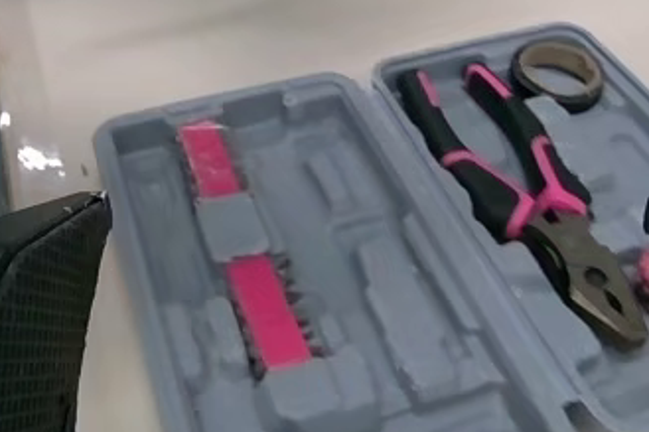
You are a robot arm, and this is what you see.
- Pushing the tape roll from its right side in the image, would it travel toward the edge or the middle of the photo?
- the middle
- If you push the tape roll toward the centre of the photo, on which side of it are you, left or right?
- right
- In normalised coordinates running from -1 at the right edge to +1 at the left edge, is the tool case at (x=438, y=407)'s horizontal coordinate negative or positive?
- negative
